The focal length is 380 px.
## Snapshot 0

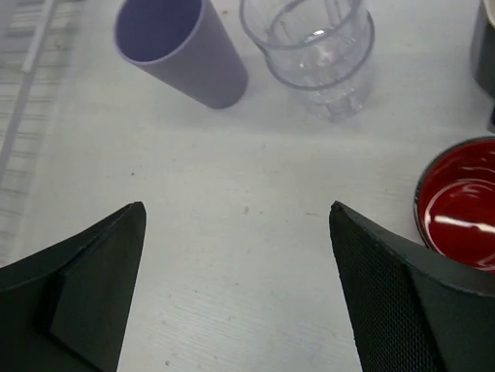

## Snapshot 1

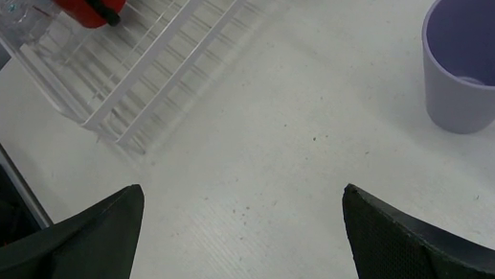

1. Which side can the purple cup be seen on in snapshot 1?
Right
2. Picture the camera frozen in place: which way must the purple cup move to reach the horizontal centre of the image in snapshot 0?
Right
